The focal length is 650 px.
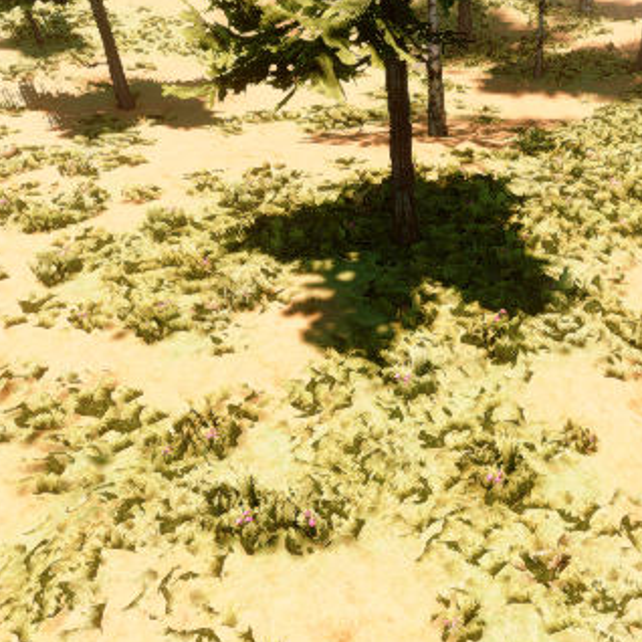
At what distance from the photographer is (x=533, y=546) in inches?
205

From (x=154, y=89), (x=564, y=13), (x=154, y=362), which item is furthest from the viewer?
(x=564, y=13)

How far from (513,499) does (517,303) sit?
326 cm

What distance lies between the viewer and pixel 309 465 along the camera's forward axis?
615 cm

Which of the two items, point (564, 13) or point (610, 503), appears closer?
point (610, 503)

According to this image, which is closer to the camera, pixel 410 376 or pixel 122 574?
pixel 122 574

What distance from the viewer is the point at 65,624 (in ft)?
16.6

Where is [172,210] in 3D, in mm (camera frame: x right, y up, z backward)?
(-2120, 1563, -10609)

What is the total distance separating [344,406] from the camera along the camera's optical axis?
22.4ft

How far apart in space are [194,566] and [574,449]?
3.75 meters

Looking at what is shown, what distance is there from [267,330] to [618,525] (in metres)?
4.62

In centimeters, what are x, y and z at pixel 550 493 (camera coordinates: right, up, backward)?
(217, -164, -570)

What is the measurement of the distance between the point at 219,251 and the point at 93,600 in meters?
5.49

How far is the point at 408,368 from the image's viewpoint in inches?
274

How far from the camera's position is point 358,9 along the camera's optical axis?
21.4 feet

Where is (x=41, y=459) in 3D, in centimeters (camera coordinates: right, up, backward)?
(-257, -136, -654)

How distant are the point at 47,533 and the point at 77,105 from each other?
1427 cm

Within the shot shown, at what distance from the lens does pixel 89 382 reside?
7.67m

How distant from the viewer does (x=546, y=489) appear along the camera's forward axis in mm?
5741

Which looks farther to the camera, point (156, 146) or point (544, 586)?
point (156, 146)

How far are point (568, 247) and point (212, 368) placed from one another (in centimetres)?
523

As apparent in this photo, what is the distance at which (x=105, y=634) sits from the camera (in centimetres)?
495

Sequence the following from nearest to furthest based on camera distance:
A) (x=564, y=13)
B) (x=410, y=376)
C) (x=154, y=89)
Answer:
(x=410, y=376)
(x=154, y=89)
(x=564, y=13)
